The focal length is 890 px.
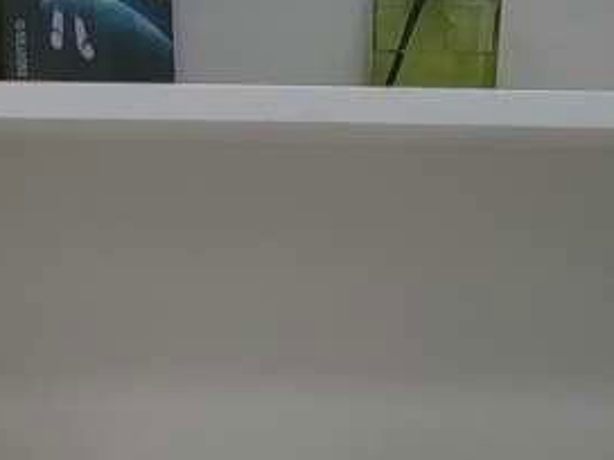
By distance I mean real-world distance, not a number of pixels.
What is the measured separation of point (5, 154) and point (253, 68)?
19.4 cm

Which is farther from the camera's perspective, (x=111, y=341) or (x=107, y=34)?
(x=111, y=341)

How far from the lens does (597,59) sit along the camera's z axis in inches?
27.33

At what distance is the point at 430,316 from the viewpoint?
2.256 feet

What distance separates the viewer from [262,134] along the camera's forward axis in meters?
0.520

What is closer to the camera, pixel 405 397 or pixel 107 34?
pixel 107 34

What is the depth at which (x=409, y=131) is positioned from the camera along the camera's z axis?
1.600 feet

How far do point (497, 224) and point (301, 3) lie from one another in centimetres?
21.9

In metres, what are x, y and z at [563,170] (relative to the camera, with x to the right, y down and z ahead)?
(0.189, -0.042, 0.692)

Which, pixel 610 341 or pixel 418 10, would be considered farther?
pixel 610 341

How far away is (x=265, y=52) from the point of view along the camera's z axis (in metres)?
0.663

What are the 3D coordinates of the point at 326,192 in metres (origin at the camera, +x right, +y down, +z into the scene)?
(0.013, -0.026, 0.673)

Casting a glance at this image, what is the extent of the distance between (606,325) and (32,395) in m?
0.446

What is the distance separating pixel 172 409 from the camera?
67.0 cm

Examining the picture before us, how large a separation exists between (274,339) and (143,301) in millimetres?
104

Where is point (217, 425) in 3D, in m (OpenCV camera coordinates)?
(-0.069, 0.153, 0.675)

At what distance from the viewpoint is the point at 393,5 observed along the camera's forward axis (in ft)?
2.078

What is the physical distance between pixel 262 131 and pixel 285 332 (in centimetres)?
20.6

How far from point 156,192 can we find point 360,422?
23.7 centimetres

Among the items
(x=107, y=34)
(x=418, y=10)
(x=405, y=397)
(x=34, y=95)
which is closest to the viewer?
(x=34, y=95)

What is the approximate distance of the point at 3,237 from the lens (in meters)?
0.648

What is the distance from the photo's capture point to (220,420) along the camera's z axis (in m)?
0.675

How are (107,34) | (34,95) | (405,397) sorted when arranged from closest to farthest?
(34,95) < (107,34) < (405,397)
